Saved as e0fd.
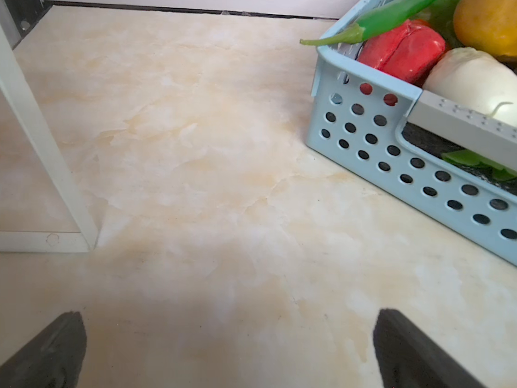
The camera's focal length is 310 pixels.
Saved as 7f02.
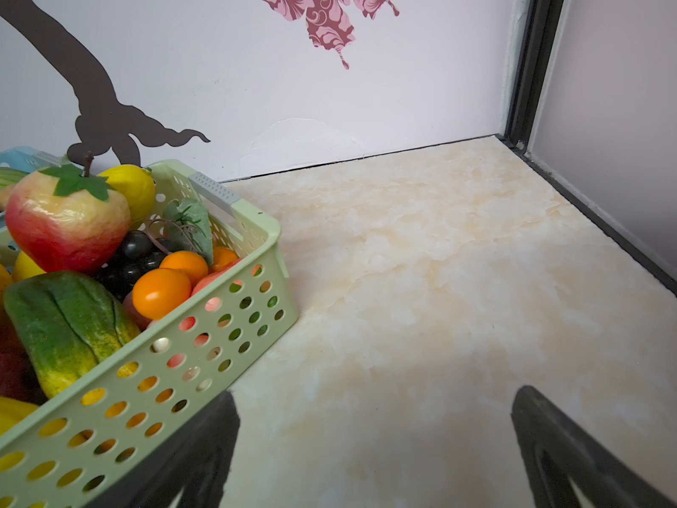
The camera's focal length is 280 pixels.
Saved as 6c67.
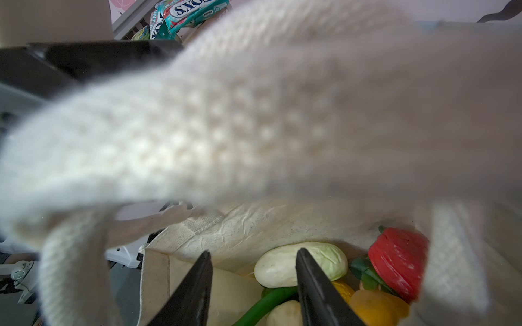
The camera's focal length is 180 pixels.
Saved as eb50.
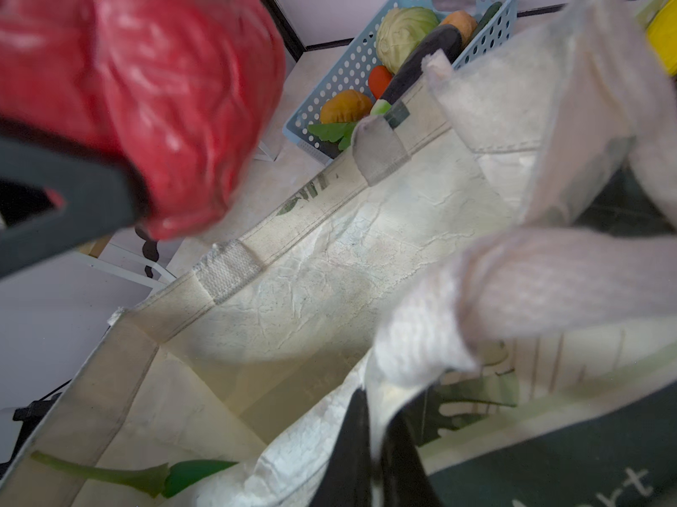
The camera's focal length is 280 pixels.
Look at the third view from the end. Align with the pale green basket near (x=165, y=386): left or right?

Left

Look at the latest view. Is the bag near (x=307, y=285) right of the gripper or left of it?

Left

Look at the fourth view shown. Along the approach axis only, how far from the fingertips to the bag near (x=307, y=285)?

13 cm

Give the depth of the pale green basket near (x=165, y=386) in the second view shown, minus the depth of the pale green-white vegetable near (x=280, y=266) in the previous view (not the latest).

-10 cm

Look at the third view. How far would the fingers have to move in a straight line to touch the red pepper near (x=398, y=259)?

21 cm

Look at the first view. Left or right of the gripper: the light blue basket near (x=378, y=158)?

Right

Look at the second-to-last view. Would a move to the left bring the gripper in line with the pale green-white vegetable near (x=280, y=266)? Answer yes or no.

No

